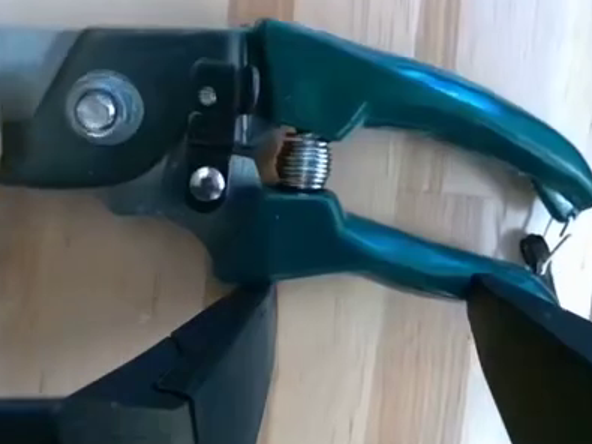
Q: whats closer to the camera pixel (466, 161) or pixel (571, 389)
A: pixel (571, 389)
Q: Give an estimate of the distance between pixel (429, 258) and pixel (45, 249). No need to be exact.
A: Around 3 in.
Q: Quick one: depth of pixel (396, 128)? No need to be exact.
A: 4 in or so.
Q: Pixel (45, 249) is less than 3 in from camera, true? Reply YES or NO.
A: NO
Q: Depth estimate for pixel (346, 156), please. No need to be exact.
A: I'd say 4 in.
Q: Report the depth value at pixel (429, 258). No need to be exact.
A: 4 in, roughly.
Q: Can you measure pixel (346, 156) to pixel (147, 3)? No need to be exact.
A: Estimated: 2 in.
